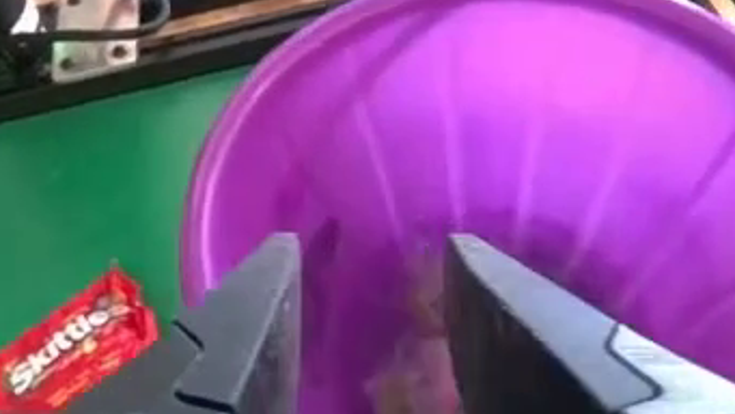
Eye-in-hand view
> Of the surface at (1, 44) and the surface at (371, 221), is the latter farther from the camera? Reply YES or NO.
NO
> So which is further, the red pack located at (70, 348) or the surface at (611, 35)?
the red pack located at (70, 348)
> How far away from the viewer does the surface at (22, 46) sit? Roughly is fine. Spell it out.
three hundred sixty-eight millimetres
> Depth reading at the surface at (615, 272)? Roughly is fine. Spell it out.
two hundred eighty-one millimetres
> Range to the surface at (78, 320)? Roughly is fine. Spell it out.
three hundred thirteen millimetres
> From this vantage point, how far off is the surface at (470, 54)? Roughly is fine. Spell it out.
two hundred thirty-seven millimetres
